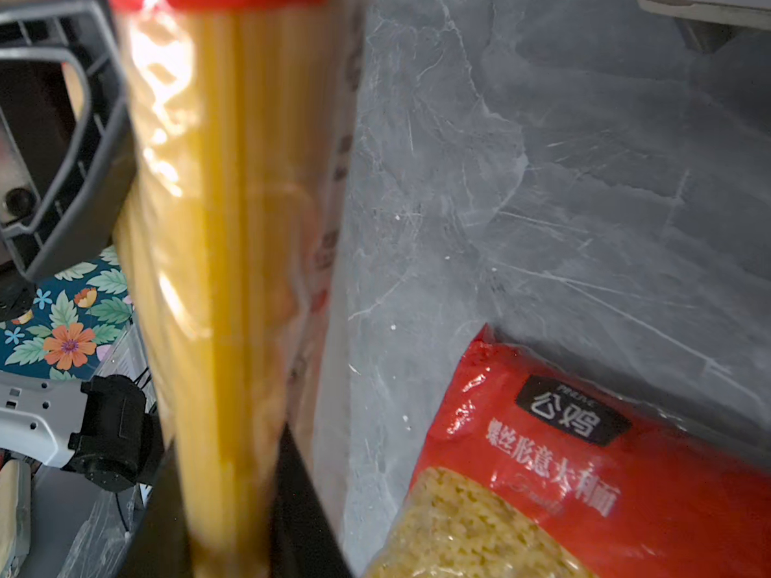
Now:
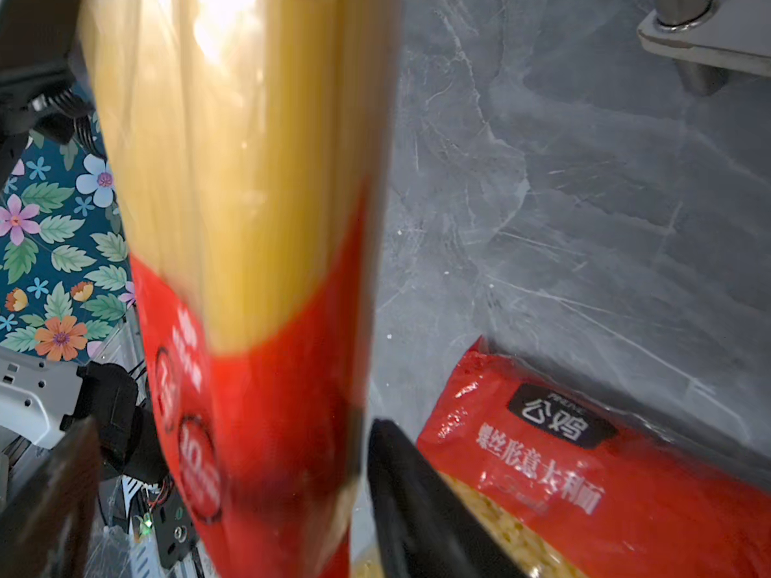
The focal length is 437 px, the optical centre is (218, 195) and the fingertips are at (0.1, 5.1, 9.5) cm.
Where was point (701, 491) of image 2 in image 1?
[721, 487]
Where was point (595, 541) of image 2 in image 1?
[612, 545]
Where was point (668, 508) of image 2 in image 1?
[687, 507]
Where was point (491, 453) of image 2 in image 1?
[501, 450]
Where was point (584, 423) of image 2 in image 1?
[596, 417]
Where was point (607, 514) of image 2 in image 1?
[624, 515]
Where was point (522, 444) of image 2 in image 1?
[533, 441]
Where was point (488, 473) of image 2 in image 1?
[499, 471]
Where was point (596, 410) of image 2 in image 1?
[608, 401]
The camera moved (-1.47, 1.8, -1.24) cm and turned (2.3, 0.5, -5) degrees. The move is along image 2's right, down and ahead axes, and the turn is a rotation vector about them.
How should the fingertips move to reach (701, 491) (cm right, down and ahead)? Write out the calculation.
Same point in image 1: (721, 487)
Lens distortion: small
Corrected for the turn = (721, 487) rotated by (-2.3, -0.5, 5) degrees = (699, 554)
Disparity in y = 554 - 491 = 63 px
Pixels from centre = 554 - 195 = 359 px
Depth = (focal length * move down - pixels from centre * move ahead) / disparity = (437 * 1.8 - 359 * (-1.24)) / 63 = (786.6 - (-445.16)) / 63 = 1231.76 / 63 = 19.6 cm
Right of the camera ≈ 21.7 cm
Down from the camera ≈ 12.6 cm
Offset = (right, down, depth) - fingertips = (21.7, 12.6, 19.6) - (0.1, 5.1, 9.5) = (21.6, 7.5, 10.1) cm
Between the fingers? no
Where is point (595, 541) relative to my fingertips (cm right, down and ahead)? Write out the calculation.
Same point in image 1: (612, 545)
Lens distortion: small
Corrected for the turn = (612, 545) rotated by (-2.3, -0.5, 5) degrees = (585, 606)
Disparity in y = 606 - 541 = 65 px
Pixels from centre = 606 - 195 = 411 px
Depth = (focal length * move down - pixels from centre * move ahead) / disparity = (437 * 1.8 - 411 * (-1.24)) / 65 = (786.6 - (-509.64)) / 65 = 1296.24 / 65 = 19.9 cm
Right of the camera ≈ 17.2 cm
Down from the camera ≈ 14.8 cm
Offset = (right, down, depth) - fingertips = (17.2, 14.8, 19.9) - (0.1, 5.1, 9.5) = (17.1, 9.7, 10.4) cm
Between the fingers? no
